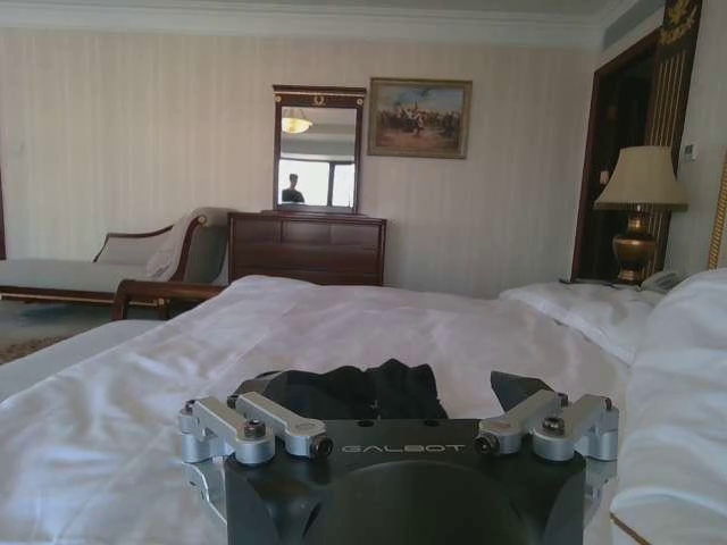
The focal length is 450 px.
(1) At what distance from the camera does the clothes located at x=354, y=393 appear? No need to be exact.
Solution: Around 2 ft.
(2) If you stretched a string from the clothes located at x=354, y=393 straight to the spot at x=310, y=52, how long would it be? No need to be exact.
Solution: Around 12 ft.
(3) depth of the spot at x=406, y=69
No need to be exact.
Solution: Around 12 ft.
